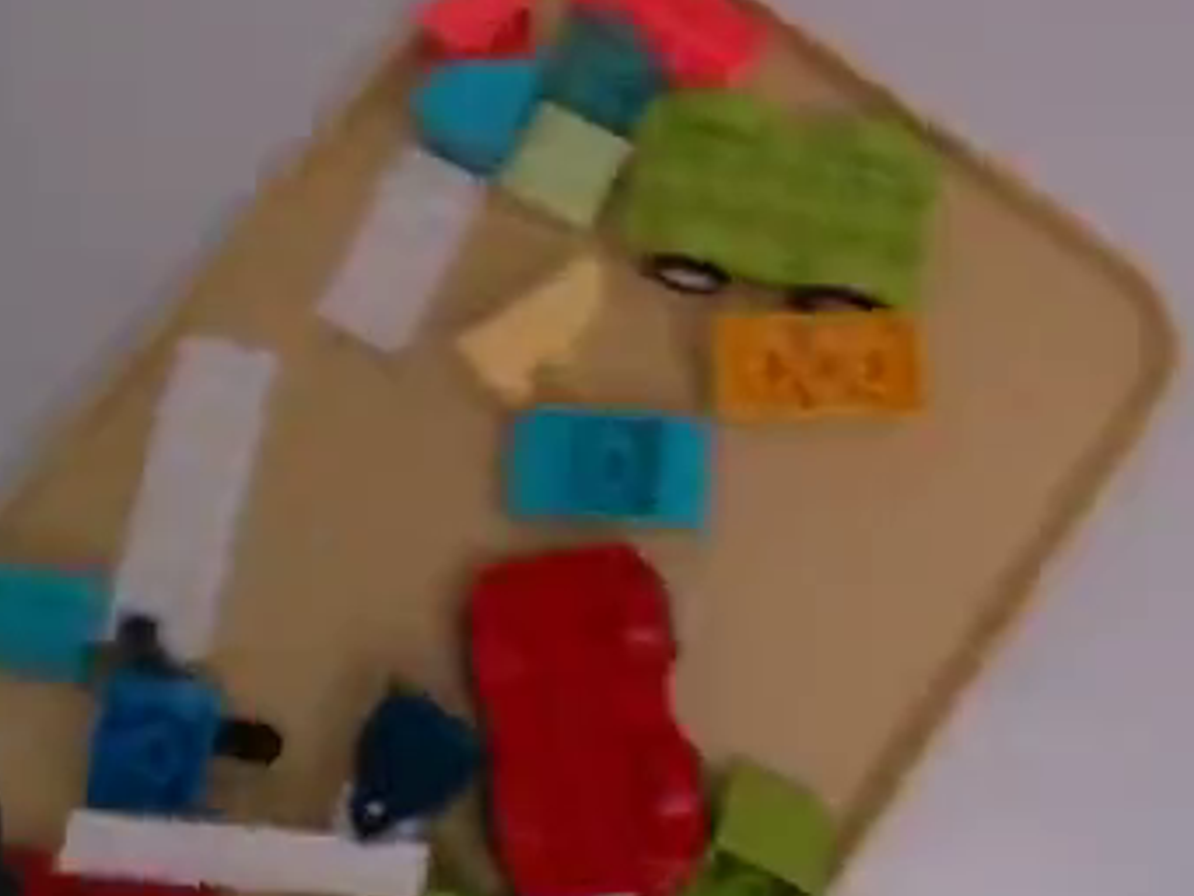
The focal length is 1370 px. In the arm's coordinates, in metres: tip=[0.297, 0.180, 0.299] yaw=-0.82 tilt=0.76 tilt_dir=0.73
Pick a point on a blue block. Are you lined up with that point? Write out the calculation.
Blue block: pixel (36, 617)
Going straight down, the gripper lands at: (602, 764)
Gap right in the picture ≈ -0.162 m
Gap up in the picture ≈ 0.040 m
Picture right, in the arm's axes = (cos(yaw), sin(yaw)) = (cos(-0.82), sin(-0.82)) = (0.682, -0.731)
Picture up, in the arm's axes = (-sin(yaw), cos(yaw)) = (0.731, 0.682)
Move = gap right * picture right + gap up * picture up = -0.162 * (0.682, -0.731) + 0.040 * (0.731, 0.682) = (-0.081, 0.146) m
Target = tip + move = (0.297, 0.180) + (-0.081, 0.146) = (0.216, 0.326) m
Length of the move = sqrt((-0.081)^2 + 0.146^2) = 0.167 m
Lined up (within 0.02 m)? 0.167 >= 0.02, so no
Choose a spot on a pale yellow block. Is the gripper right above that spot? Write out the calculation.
Pale yellow block: pixel (526, 337)
Going straight down, the gripper lands at: (602, 764)
Gap right in the picture ≈ -0.023 m
Gap up in the picture ≈ 0.122 m
Picture right, in the arm's axes = (cos(yaw), sin(yaw)) = (cos(-0.82), sin(-0.82)) = (0.682, -0.731)
Picture up, in the arm's axes = (-sin(yaw), cos(yaw)) = (0.731, 0.682)
Move = gap right * picture right + gap up * picture up = -0.023 * (0.682, -0.731) + 0.122 * (0.731, 0.682) = (0.073, 0.100) m
Target = tip + move = (0.297, 0.180) + (0.073, 0.100) = (0.370, 0.280) m
Length of the move = sqrt(0.073^2 + 0.100^2) = 0.124 m
Lined up (within 0.02 m)? 0.124 >= 0.02, so no
